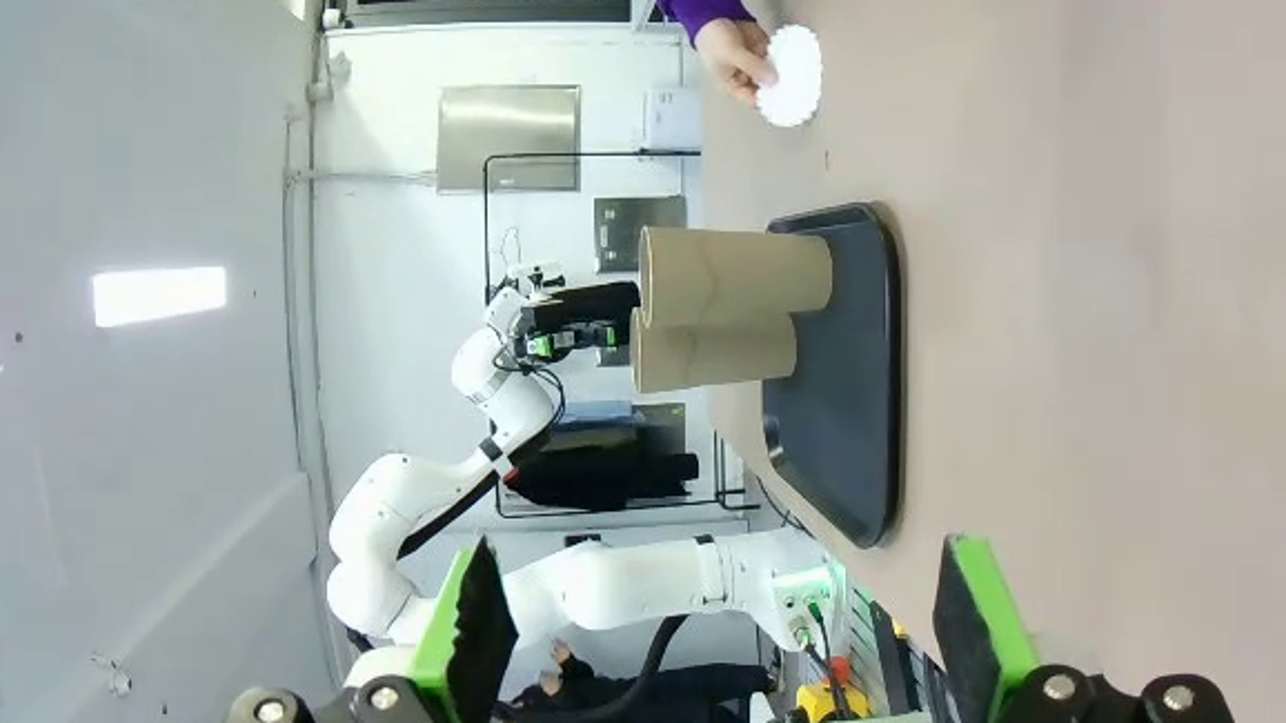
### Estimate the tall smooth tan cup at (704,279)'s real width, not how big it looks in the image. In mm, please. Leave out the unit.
78

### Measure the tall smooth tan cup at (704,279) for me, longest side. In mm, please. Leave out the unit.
160

